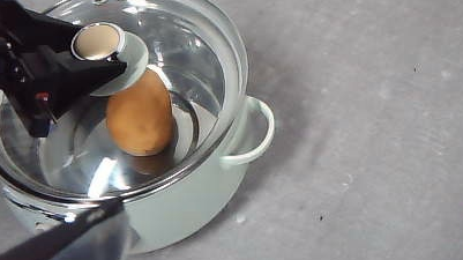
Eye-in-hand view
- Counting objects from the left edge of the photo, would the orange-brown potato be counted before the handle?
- yes
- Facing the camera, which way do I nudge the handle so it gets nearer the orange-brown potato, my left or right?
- right
